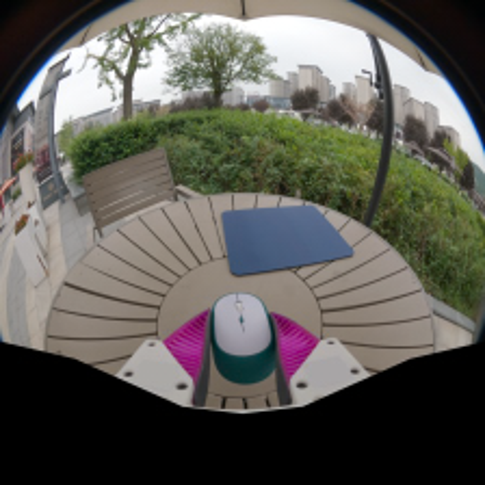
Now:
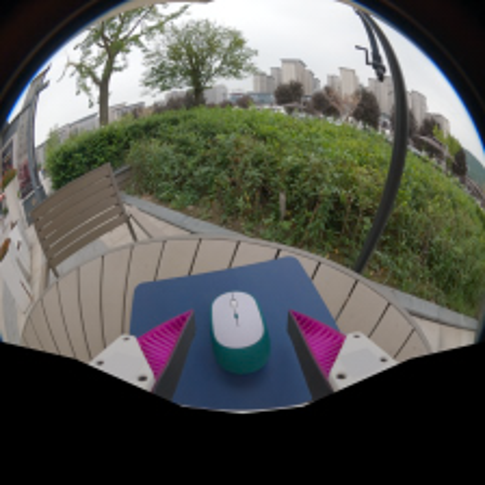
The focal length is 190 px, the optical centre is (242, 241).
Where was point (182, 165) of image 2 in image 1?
[208, 161]
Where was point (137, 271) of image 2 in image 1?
[218, 209]
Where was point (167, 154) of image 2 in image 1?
[195, 150]
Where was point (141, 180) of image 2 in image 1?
hidden
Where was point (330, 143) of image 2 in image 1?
[340, 150]
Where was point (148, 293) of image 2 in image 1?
[231, 216]
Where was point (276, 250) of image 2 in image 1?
[302, 204]
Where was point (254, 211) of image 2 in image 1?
hidden
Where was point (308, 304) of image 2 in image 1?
[322, 225]
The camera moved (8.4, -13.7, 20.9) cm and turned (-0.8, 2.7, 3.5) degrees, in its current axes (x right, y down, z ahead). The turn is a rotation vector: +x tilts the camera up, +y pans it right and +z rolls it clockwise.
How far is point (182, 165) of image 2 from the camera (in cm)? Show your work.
Same point in image 1: (208, 161)
Lens distortion: too large to triangulate
Estimated depth ≈ 186.2 cm
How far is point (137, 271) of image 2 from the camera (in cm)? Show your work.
Same point in image 1: (218, 209)
Lens distortion: too large to triangulate
Estimated depth ≈ 27.9 cm
